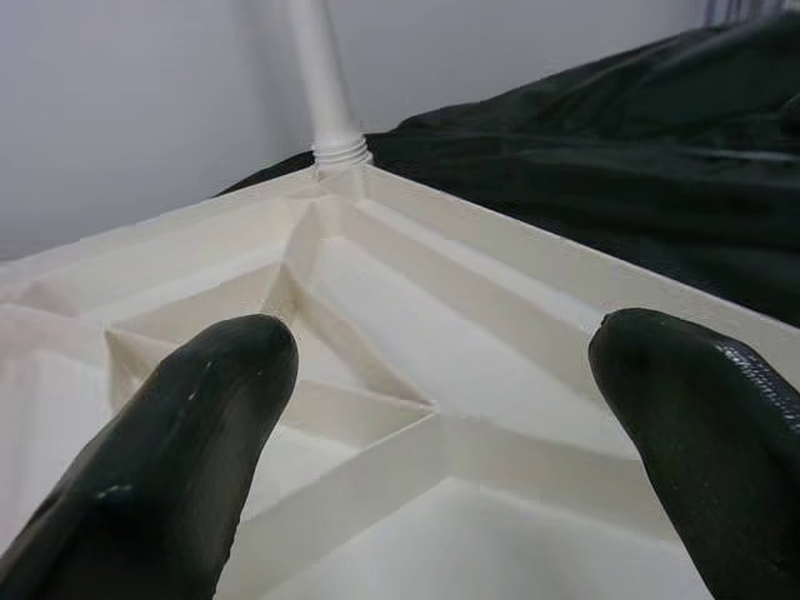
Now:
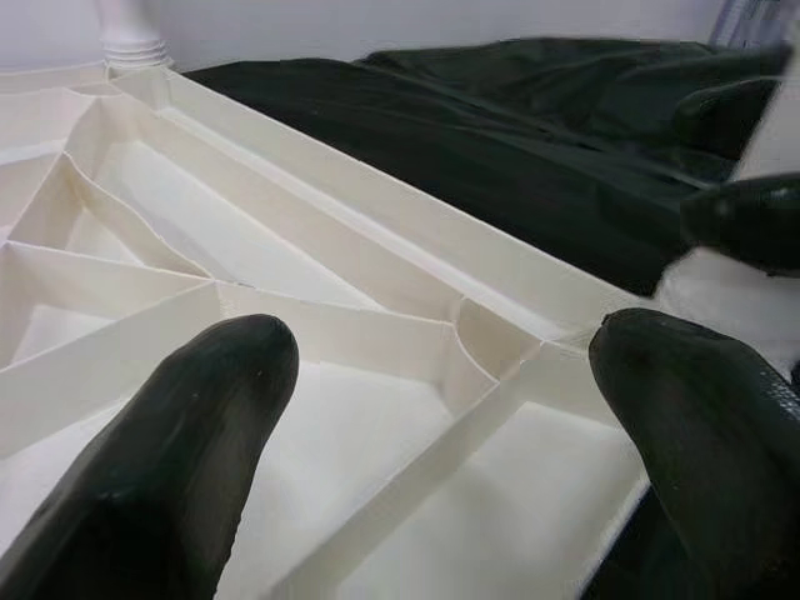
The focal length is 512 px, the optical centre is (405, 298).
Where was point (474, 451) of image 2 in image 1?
hidden
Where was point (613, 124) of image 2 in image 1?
[656, 113]
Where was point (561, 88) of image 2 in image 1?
[598, 95]
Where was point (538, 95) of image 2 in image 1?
[578, 107]
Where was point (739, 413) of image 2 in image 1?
on the gripper
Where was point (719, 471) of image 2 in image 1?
on the gripper
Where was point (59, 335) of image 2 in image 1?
hidden
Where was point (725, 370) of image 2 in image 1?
on the gripper
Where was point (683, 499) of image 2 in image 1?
on the gripper
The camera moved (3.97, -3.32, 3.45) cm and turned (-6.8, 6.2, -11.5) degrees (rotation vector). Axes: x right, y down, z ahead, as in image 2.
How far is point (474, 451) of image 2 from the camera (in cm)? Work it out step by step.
Match in image 1: hidden, so can't triangulate
Estimated depth ~ 16.6 cm
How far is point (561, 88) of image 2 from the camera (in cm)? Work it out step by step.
Match in image 1: (598, 95)
Lens distortion: small
Without the rotation = (598, 95) rotated by (6.8, -6.2, 11.5) degrees = (588, 70)
Shift in x = 588 - 561 = 27 px
Pixels from centre = 588 - 405 = 183 px
Depth = (focal length * move right - pixels from centre * move ahead) / shift = (512 * 3.97 - 183 * 3.45) / 27 = (2032.64 - 631.35) / 27 = 1401.29 / 27 = 51.9 cm
